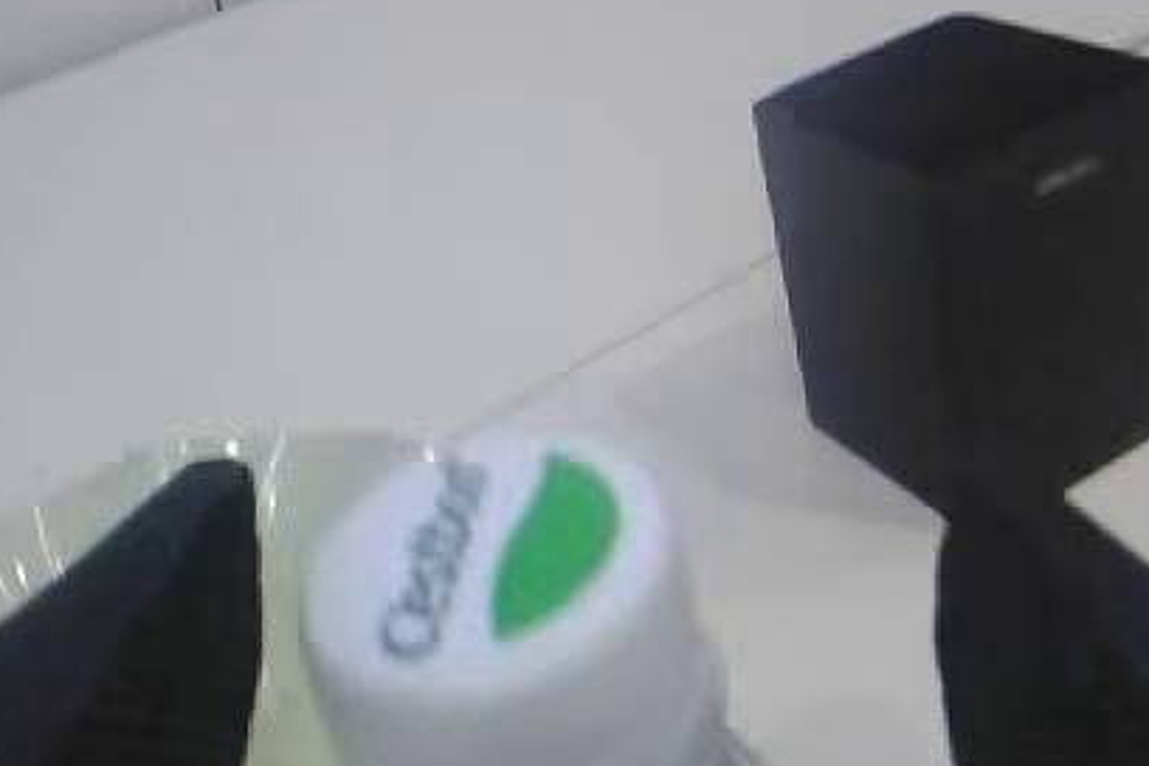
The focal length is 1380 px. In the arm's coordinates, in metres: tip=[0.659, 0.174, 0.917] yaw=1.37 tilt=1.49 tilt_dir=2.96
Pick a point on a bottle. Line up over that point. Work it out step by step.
Bottle: pixel (516, 674)
Spot straight below the gripper: (595, 556)
Gap right in the image ≈ -0.005 m
Gap up in the image ≈ -0.017 m
Image right, in the arm's axes = (cos(yaw), sin(yaw)) = (cos(1.37), sin(1.37)) = (0.199, 0.980)
Image up, in the arm's axes = (-sin(yaw), cos(yaw)) = (-0.980, 0.199)
Move = gap right · image right + gap up · image up = -0.005 · (0.199, 0.980) + (-0.017) · (-0.980, 0.199) = (0.016, -0.008) m
Target = tip + move = (0.659, 0.174) + (0.016, -0.008) = (0.675, 0.166) m
Distance to move = √(0.016² + (-0.008)²) = 0.018 m
Lined up before moving (within 0.02 m)? 0.018 < 0.02, so yes
